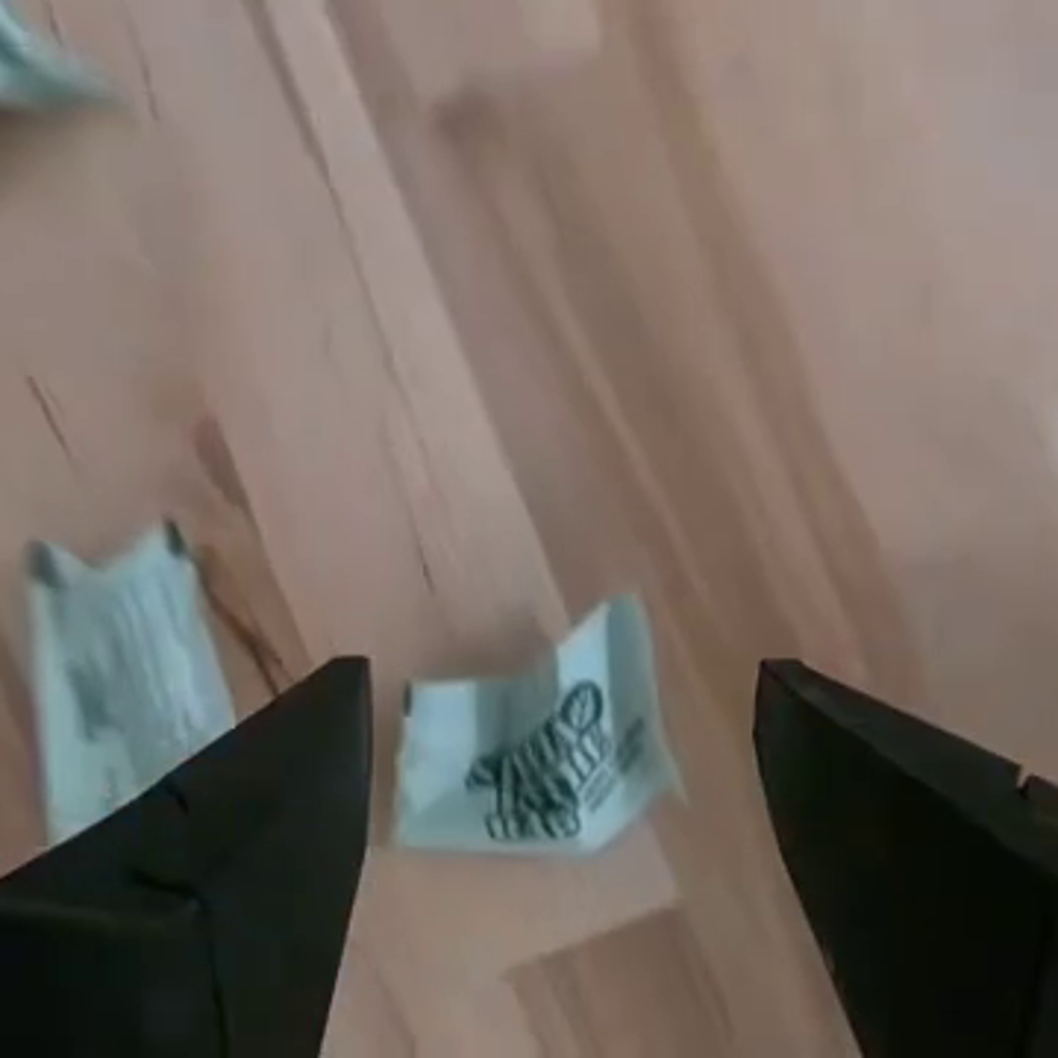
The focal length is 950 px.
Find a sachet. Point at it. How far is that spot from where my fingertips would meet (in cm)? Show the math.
Where the fingertips would meet: at (581, 692), depth ~ 10.9 cm
Sachet: at (533, 768), depth ~ 16.9 cm
Forward = object depth - fingertip depth = 16.9 - 10.9 = 6.0 cm
Right of the fingertips ~ -0.3 cm
Down from the fingertips ~ 2.4 cm
Distance = sqrt(forward**2 + right**2 + down**2) = sqrt(6.0**2 + (-0.3)**2 + 2.4**2) = 6.5 cm
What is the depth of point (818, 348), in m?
0.17
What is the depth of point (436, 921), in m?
0.17
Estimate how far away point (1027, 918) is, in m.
0.06
